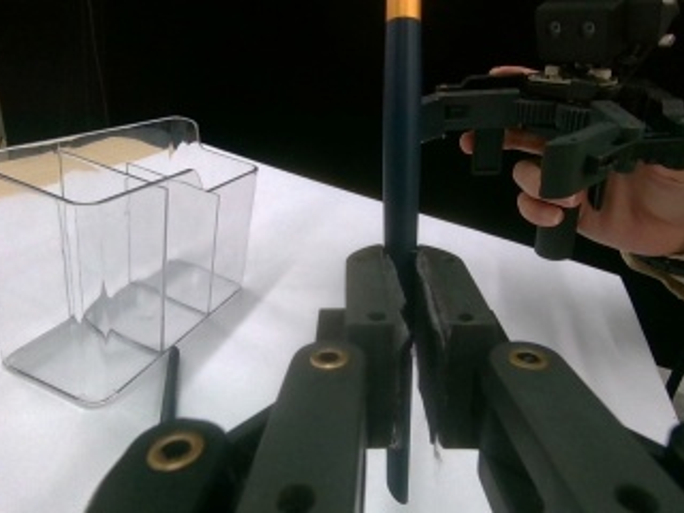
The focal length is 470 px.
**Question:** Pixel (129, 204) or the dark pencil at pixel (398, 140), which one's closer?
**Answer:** dark pencil at pixel (398, 140)

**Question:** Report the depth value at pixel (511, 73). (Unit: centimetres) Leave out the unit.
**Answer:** 27.4

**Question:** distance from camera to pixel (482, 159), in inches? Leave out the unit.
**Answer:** 10.8

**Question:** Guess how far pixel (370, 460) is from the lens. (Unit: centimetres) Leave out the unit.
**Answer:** 21.3

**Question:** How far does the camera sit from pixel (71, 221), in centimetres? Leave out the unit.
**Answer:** 16.8

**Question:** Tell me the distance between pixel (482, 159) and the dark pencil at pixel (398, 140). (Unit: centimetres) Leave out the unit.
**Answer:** 20.6

